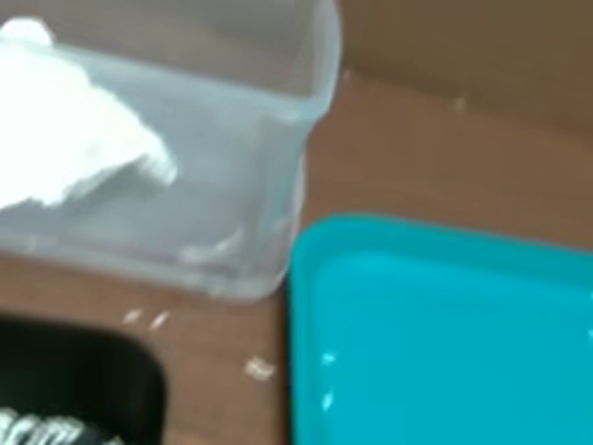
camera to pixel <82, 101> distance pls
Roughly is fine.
Around 0.32 m.

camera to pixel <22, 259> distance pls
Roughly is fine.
Around 0.35 m.

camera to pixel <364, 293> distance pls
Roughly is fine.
Around 0.39 m.

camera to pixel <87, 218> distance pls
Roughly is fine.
Around 0.37 m.

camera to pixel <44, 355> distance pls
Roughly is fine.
Around 0.28 m.

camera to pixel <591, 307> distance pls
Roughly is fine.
Around 0.43 m.

